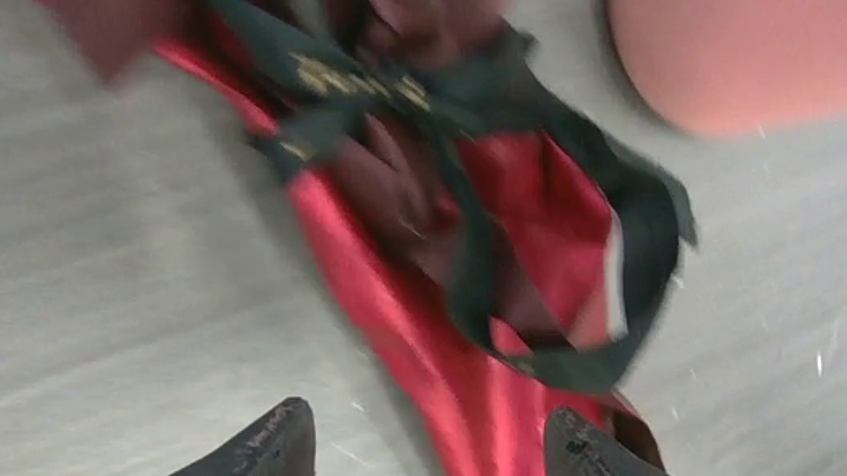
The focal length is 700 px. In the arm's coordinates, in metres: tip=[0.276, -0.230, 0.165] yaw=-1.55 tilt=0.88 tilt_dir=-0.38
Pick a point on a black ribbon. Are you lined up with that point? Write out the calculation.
Black ribbon: at (478, 99)
Going straight down, the gripper lands at: (279, 350)
Error right in the picture ≈ 0.044 m
Error up in the picture ≈ 0.083 m
Picture right, in the arm's axes = (cos(yaw), sin(yaw)) = (cos(-1.55), sin(-1.55)) = (0.021, -1.000)
Picture up, in the arm's axes = (-sin(yaw), cos(yaw)) = (1.000, 0.021)
Move = error right * picture right + error up * picture up = 0.044 * (0.021, -1.000) + 0.083 * (1.000, 0.021) = (0.084, -0.042) m
Goal = tip + move = (0.276, -0.230) + (0.084, -0.042) = (0.360, -0.272) m
Length of the move = sqrt(0.084^2 + (-0.042)^2) = 0.094 m
Lined up (within 0.02 m)? 0.094 >= 0.02, so no
